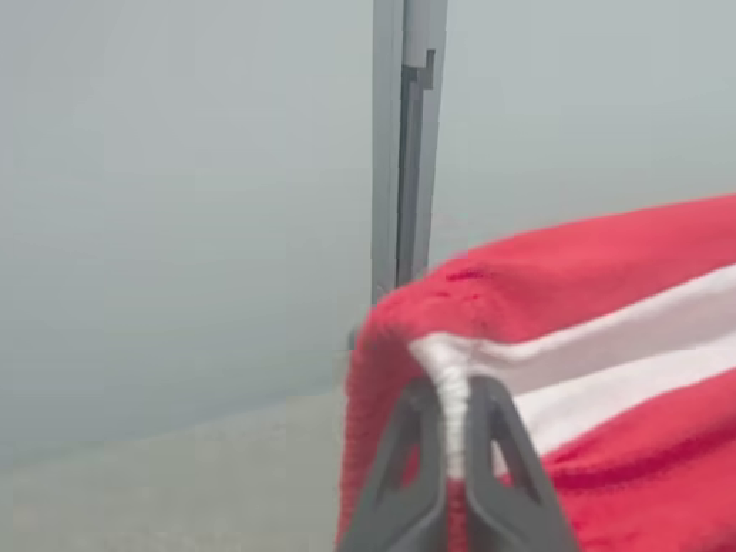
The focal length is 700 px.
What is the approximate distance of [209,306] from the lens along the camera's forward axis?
0.653m

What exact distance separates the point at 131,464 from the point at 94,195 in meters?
0.262

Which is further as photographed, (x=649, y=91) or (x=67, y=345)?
(x=649, y=91)

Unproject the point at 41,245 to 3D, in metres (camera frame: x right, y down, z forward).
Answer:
(-0.245, -0.021, 0.574)

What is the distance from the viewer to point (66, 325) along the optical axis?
607mm

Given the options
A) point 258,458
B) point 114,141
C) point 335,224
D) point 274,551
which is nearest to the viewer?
point 274,551

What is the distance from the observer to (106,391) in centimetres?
64.4

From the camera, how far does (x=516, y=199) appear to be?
29.95 inches

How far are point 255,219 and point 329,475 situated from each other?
31.9cm

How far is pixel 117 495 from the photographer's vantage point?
0.361m

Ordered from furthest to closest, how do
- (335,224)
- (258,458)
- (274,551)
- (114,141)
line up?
1. (335,224)
2. (114,141)
3. (258,458)
4. (274,551)

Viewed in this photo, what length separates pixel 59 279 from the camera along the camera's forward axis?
1.935 ft

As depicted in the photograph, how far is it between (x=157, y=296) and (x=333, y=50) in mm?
256

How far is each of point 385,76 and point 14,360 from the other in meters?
0.389

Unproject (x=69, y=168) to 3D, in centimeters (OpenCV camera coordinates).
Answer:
(-21.7, -7.8, 56.1)

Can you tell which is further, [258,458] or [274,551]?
[258,458]

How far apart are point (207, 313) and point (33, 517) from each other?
0.317 m

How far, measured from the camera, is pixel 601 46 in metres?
0.718

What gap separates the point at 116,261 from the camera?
0.603 m

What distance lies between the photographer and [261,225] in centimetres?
64.3

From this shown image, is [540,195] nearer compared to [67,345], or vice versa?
[67,345]

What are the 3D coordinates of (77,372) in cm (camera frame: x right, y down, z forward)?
(-24.4, 8.4, 62.7)

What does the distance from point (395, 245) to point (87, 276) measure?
282 millimetres
